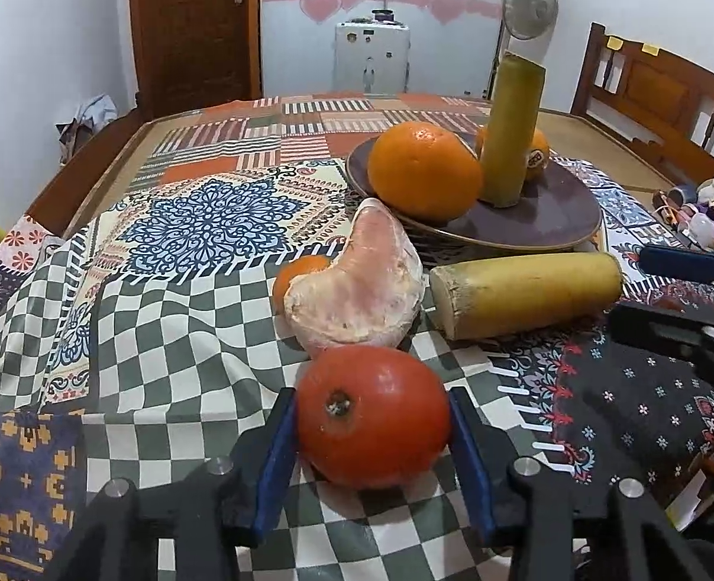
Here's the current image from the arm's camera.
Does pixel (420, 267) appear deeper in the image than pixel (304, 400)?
Yes.
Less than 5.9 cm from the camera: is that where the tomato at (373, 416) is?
No.
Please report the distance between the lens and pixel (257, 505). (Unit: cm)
6.6 cm.
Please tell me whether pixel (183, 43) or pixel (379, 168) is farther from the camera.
Pixel (183, 43).
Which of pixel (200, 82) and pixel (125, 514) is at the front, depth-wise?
Pixel (125, 514).
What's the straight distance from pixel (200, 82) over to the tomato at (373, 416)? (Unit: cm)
279.7 cm.
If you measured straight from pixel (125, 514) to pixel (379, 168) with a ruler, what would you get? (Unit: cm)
18.8 cm.
